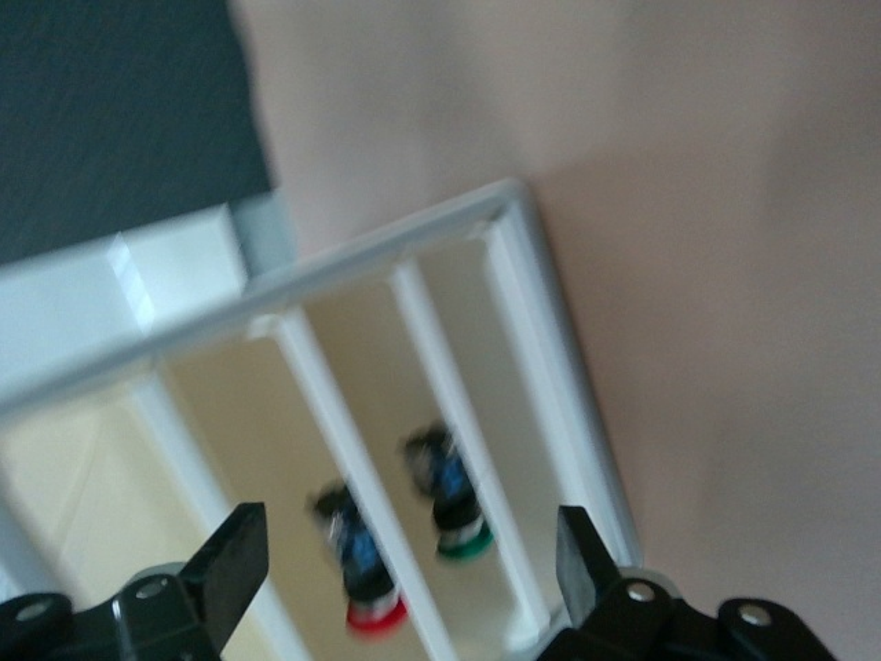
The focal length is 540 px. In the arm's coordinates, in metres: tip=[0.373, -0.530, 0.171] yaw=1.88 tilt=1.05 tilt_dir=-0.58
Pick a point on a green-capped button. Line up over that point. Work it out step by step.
Green-capped button: at (460, 539)
Going straight down, the gripper lands at: (727, 324)
Error right in the image ≈ -0.062 m
Error up in the image ≈ -0.151 m
Image right, in the arm's axes = (cos(yaw), sin(yaw)) = (cos(1.88), sin(1.88)) = (-0.304, 0.953)
Image up, in the arm's axes = (-sin(yaw), cos(yaw)) = (-0.953, -0.304)
Move = error right × image right + error up × image up = -0.062 × (-0.304, 0.953) + (-0.151) × (-0.953, -0.304) = (0.163, -0.013) m
Target = tip + move = (0.373, -0.530) + (0.163, -0.013) = (0.536, -0.543) m
Length of the move = √(0.163² + (-0.013)²) = 0.164 m
Lined up already (within 0.02 m)? 0.164 ≥ 0.02, so no
